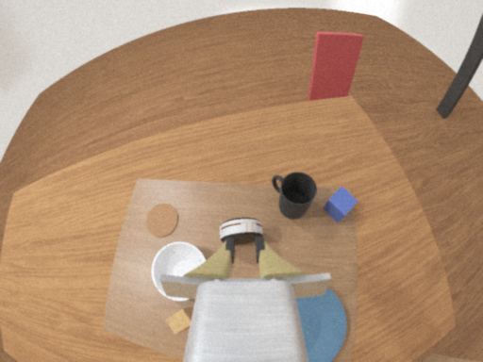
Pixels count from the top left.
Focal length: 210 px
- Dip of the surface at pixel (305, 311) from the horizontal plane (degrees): 0
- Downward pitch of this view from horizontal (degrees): 60
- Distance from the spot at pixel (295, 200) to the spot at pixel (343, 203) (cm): 11.3
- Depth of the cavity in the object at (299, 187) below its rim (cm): 8.4
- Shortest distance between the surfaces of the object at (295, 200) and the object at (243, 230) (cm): 5.7
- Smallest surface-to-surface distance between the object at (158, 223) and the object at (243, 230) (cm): 12.2
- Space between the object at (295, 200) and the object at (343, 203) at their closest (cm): 3.5
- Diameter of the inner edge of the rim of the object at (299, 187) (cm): 6.9
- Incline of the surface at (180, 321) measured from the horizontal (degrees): 0
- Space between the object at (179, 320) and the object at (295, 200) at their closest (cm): 27.5
